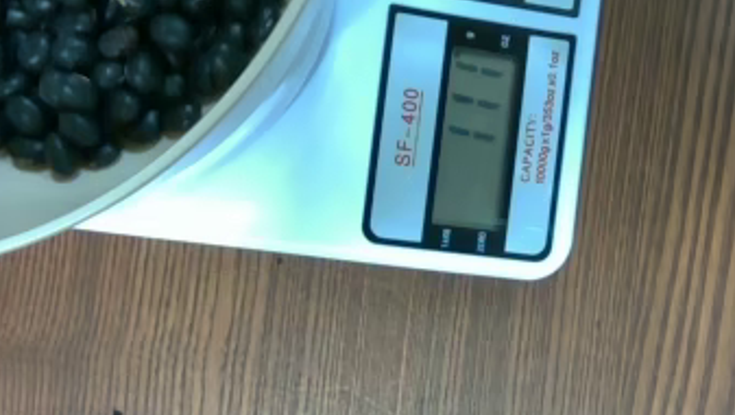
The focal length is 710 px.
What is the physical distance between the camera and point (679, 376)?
21.3cm

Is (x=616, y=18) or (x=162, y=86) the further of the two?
(x=616, y=18)

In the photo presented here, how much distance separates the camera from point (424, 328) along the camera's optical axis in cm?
22.1

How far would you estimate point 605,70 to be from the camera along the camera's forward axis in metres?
0.216

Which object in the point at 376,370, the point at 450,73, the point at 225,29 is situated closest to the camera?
the point at 225,29

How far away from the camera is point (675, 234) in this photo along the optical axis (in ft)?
0.699

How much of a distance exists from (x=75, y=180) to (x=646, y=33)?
168 millimetres

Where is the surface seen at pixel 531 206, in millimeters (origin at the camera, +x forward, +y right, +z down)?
(203, 48, 0)

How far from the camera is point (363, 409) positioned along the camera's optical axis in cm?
22.3

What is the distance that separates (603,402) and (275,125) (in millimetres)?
131

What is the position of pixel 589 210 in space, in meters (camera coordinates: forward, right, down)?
(0.216, 0.070, 0.001)

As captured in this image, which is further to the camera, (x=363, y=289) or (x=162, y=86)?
(x=363, y=289)

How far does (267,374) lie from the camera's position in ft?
0.743

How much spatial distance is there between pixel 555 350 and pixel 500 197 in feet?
0.177

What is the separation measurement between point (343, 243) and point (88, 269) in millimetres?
84

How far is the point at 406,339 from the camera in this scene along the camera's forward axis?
8.74 inches

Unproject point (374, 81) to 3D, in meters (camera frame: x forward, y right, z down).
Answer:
(0.202, 0.002, -0.035)

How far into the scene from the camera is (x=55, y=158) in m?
0.183

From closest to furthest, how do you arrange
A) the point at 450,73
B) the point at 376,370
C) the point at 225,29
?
the point at 225,29
the point at 450,73
the point at 376,370

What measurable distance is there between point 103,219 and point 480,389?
121 mm

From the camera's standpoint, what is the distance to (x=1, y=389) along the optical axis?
235 millimetres

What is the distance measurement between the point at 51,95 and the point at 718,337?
200mm
